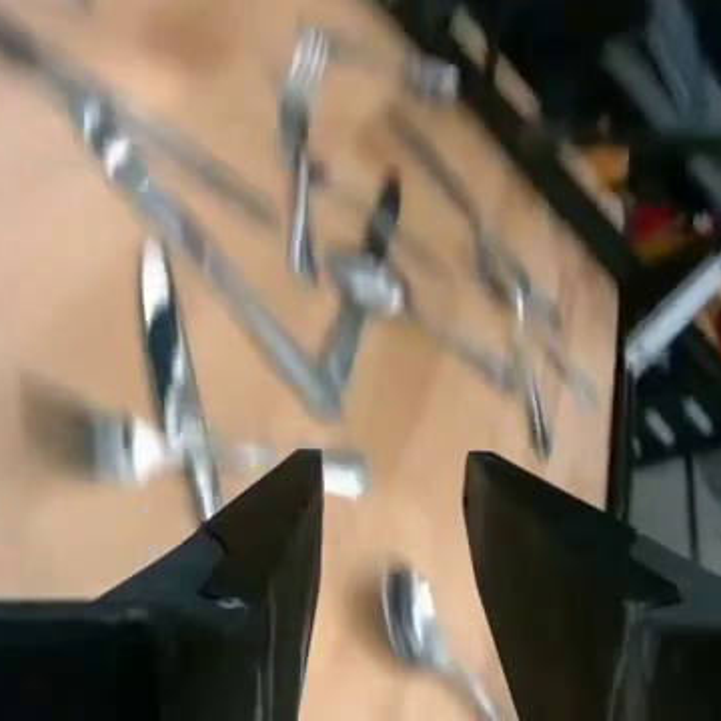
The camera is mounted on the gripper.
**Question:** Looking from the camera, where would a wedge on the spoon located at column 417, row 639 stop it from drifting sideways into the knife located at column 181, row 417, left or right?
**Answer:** Left.

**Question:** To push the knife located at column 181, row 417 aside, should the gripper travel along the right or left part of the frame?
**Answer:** Left.

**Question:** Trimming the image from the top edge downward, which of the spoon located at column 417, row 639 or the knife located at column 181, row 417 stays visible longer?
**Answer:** The spoon.

